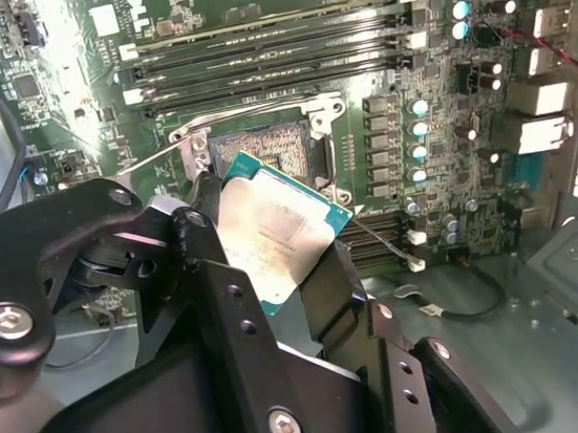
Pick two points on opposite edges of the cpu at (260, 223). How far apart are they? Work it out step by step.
Real size ~ 4.3 cm
Edges: (220, 192), (314, 265)
Size in pixels = sqrt((314 - 220)**2 + (265 - 192)**2) = 119 px
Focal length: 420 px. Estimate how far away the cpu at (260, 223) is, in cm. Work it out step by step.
Distance from the camera = focal length * real size / size in pixels = 420 * 4.3 / 119 = 15.2 cm
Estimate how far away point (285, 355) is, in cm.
8.9
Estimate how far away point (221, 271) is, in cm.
9.2
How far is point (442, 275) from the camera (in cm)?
28.2
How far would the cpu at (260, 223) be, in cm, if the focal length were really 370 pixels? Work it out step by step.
Distance from the camera = focal length * real size / size in pixels = 370 * 4.3 / 119 = 13.4 cm
